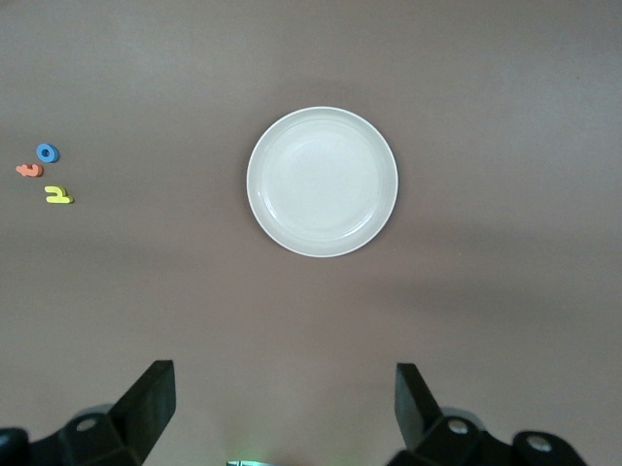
Seen from the camera, the point at 367,143 lies at a depth of 49 cm.
The picture puts the point at 330,430 at a depth of 62 cm.
Looking through the camera, the point at 410,177 is about 51 cm away.
In camera coordinates, the point at 534,135 has a depth of 49 cm.
The depth of the point at 93,232 is 55 cm.
The point at 32,353 lies at roughly 61 cm from the camera.
Measured from the camera, the point at 370,383 is 60 cm away.
